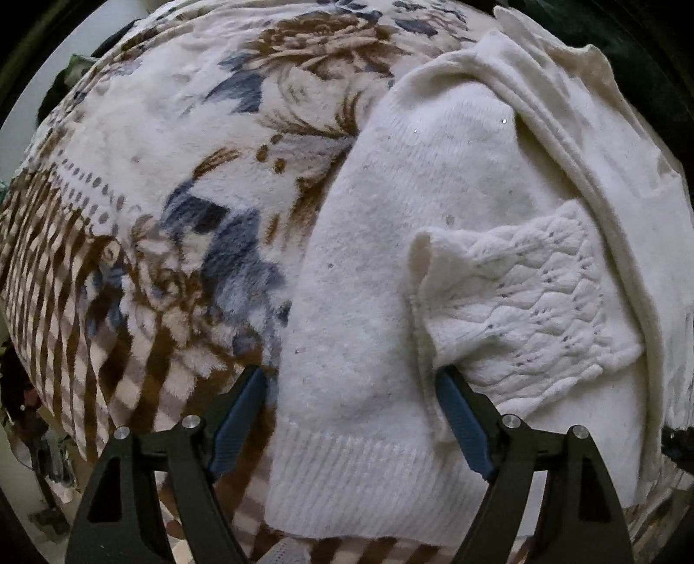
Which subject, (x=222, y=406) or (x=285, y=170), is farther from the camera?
(x=285, y=170)

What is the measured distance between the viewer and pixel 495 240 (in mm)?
97

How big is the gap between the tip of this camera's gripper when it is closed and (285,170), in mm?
109

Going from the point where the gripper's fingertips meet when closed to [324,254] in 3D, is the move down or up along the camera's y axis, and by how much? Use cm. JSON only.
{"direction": "up", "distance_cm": 5.0}

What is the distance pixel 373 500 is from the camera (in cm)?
8.9

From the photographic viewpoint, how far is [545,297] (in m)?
0.09

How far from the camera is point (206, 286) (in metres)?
0.12

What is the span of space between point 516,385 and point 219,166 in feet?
0.65

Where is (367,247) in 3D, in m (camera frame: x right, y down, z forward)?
(0.008, -0.018, 0.109)

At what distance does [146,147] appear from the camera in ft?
0.46

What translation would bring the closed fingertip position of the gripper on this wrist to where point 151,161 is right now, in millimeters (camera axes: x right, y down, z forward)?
(-140, -127, 3)

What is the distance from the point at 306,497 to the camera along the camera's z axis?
0.09m

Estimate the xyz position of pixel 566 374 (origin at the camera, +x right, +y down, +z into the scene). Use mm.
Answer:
(103, 39, 89)

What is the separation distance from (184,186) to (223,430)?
0.463 feet

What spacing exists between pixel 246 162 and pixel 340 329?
11.4cm

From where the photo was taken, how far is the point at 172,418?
11.0 cm

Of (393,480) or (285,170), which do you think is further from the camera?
(285,170)

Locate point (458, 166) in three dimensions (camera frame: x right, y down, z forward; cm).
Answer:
(5.2, -5.9, 11.0)

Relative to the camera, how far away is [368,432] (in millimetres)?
101

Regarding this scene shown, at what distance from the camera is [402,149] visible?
0.367ft

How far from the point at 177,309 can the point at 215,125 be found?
12.4 centimetres

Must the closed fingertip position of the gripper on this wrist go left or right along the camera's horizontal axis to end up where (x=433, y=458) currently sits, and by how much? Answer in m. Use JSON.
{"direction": "right", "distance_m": 0.037}

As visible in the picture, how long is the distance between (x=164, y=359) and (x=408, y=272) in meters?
0.13

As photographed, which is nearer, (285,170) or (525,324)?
(525,324)

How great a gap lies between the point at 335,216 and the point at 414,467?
11.5 centimetres
